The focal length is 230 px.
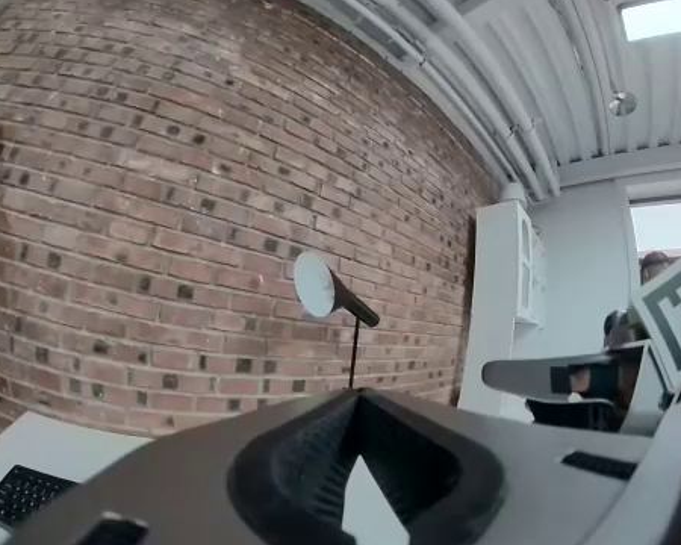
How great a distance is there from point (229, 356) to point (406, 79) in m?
1.609

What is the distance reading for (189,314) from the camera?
1.717 feet

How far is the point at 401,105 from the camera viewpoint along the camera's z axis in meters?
1.030

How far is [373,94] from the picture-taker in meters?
0.916

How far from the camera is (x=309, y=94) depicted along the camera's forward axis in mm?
736

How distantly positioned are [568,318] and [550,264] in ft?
1.754

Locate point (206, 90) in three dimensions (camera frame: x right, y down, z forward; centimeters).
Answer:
(-41.0, -55.2, 53.9)

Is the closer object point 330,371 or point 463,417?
point 463,417

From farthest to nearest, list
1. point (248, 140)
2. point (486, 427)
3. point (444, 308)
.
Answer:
point (444, 308) > point (248, 140) > point (486, 427)

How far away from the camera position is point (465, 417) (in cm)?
7.1

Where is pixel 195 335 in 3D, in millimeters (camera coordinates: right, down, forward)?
(-373, 158, 526)

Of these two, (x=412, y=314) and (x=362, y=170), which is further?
(x=412, y=314)

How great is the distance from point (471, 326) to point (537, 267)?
88.2cm

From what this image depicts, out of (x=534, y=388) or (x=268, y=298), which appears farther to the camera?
(x=268, y=298)

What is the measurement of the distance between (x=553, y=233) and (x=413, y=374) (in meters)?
2.035

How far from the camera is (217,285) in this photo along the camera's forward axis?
1.859 ft

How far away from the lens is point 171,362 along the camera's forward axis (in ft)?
1.590

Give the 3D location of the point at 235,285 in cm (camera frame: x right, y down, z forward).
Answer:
(-28.5, 3.3, 59.2)

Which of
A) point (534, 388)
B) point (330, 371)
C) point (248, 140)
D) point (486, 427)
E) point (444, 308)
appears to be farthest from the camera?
point (444, 308)

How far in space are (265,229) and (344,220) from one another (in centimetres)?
28.3

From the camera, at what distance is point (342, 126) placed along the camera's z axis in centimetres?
81.2

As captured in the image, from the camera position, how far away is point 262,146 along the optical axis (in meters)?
0.643

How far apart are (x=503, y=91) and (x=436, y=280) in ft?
4.184
